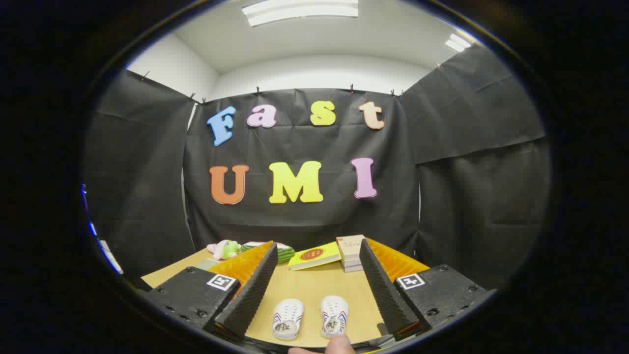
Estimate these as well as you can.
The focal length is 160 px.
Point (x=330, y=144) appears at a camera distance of 45.7 inches.
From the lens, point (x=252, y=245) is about 29.3 inches away.
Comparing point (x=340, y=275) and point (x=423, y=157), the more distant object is point (x=423, y=157).
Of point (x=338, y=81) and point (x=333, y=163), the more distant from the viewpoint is point (x=338, y=81).
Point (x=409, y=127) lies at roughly 44.8 inches from the camera.
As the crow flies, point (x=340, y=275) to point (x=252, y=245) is 18.9 inches.
